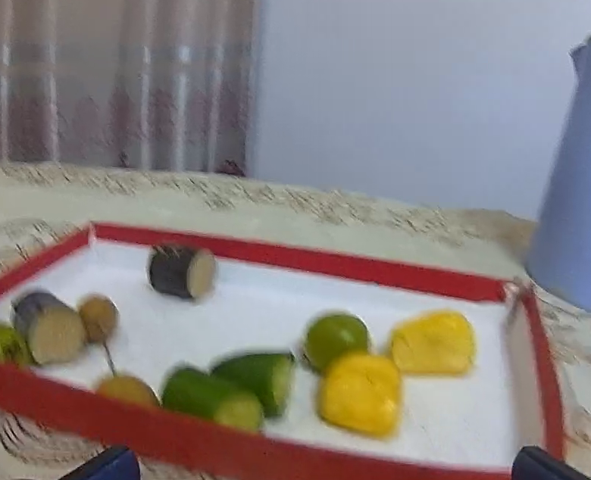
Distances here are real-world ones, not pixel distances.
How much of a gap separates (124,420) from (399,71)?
43.95 inches

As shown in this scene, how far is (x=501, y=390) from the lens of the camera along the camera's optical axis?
28.7cm

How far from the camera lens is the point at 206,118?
4.602 feet

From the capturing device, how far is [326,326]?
0.290 meters

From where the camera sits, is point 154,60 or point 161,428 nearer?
point 161,428

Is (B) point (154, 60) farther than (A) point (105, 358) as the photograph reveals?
Yes

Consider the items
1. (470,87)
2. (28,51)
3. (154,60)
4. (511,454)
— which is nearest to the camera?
(511,454)

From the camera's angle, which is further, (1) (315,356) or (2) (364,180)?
(2) (364,180)

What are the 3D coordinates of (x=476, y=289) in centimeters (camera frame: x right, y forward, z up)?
(11.9, 35.8, -3.1)

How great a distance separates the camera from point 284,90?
1.374 meters

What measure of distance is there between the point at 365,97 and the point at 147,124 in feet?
1.656

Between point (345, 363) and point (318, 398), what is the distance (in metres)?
0.022

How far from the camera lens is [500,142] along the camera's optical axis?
3.613ft

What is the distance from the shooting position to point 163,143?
133.0 cm

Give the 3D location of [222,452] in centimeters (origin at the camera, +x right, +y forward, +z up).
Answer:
(-2.9, 20.8, -8.2)

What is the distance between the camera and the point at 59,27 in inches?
39.16

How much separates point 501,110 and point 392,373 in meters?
0.963

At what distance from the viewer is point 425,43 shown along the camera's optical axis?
45.17 inches

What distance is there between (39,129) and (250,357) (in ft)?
3.201

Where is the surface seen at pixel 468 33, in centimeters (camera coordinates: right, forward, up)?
(34.9, 108.2, 43.7)

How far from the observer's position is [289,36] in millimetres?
1328

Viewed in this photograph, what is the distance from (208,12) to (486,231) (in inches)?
39.41

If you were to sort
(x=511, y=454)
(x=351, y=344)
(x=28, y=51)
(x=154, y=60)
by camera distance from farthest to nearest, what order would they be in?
(x=154, y=60), (x=28, y=51), (x=351, y=344), (x=511, y=454)
